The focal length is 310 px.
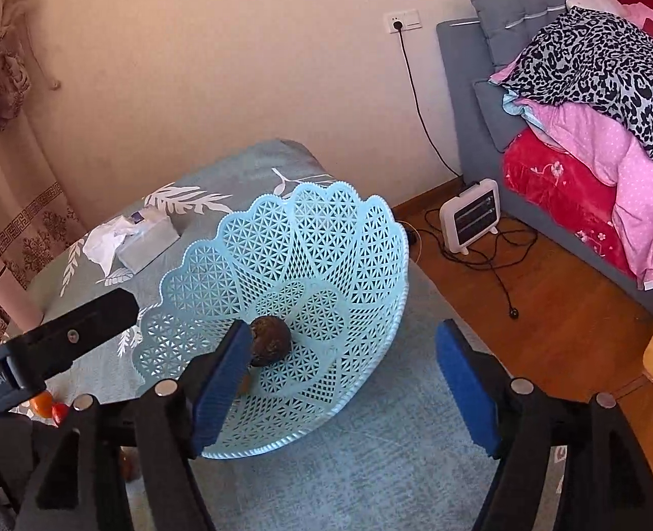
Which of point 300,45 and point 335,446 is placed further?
point 300,45

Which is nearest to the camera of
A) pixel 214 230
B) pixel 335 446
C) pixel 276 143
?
pixel 335 446

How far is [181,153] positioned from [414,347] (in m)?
1.148

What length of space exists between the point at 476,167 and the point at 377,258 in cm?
141.8

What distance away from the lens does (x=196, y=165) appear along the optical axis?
1085mm

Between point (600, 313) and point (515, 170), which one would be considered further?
point (515, 170)

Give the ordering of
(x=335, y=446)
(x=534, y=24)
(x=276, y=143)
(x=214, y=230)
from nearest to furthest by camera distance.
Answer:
(x=335, y=446) < (x=214, y=230) < (x=276, y=143) < (x=534, y=24)

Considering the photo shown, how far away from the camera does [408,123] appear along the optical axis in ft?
4.167

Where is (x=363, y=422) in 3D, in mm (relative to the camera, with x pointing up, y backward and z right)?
(-90, -161, 20)

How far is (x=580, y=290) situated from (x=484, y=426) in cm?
121.2

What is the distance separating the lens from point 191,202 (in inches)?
20.06

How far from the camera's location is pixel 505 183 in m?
1.164

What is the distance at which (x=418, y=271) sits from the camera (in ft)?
0.777

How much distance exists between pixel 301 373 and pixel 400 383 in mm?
68

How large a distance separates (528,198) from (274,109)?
108.3 centimetres

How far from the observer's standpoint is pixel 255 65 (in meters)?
0.956

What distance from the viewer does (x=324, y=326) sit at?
0.724 ft

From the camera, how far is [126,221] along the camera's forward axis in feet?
1.320

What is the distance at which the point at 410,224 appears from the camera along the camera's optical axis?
1488mm

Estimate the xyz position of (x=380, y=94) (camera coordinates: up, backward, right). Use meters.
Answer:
(0.716, -1.159, 0.224)

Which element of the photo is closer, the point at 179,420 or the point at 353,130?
the point at 179,420

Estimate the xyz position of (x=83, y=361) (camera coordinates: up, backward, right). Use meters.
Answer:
(-0.126, -0.293, -0.308)

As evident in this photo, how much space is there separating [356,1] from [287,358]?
4.290ft
